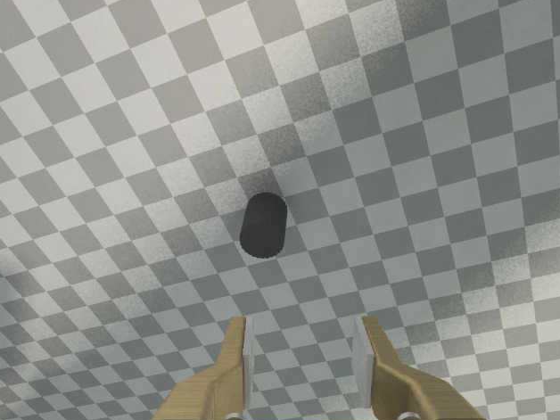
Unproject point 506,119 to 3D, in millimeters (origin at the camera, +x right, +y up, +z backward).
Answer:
(82, 33, -169)

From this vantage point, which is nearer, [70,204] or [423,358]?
[70,204]

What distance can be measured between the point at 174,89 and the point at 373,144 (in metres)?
0.08

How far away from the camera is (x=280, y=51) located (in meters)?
0.16

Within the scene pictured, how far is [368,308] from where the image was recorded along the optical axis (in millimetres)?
227

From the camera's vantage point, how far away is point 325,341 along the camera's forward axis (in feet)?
0.80

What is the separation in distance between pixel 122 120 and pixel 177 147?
2.3 centimetres

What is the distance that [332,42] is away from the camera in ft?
0.52

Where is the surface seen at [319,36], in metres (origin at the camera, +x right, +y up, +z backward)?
(0.013, 0.059, -0.158)

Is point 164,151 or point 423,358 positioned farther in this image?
point 423,358

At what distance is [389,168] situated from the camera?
184 millimetres

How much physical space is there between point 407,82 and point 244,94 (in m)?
0.06

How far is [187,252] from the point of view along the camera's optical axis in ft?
0.71

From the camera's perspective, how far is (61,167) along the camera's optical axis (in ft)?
0.64

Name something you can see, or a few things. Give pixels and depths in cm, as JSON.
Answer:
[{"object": "cap", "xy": [264, 226], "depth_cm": 17.6}]

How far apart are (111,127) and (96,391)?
0.18 metres

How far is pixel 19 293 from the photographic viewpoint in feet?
0.78
